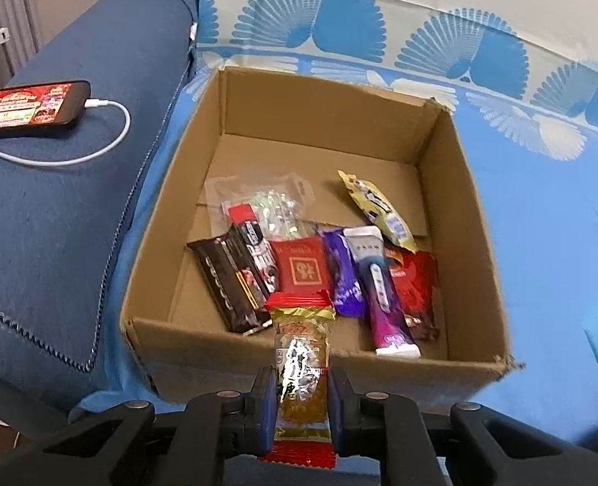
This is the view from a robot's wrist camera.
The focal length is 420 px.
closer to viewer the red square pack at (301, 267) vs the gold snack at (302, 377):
The gold snack.
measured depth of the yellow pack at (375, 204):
447 mm.
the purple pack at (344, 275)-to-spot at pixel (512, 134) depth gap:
289 mm.
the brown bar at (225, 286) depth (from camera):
370 mm.
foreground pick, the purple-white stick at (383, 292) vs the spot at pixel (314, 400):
The spot at pixel (314, 400).
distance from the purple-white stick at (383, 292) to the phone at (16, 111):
388 mm.
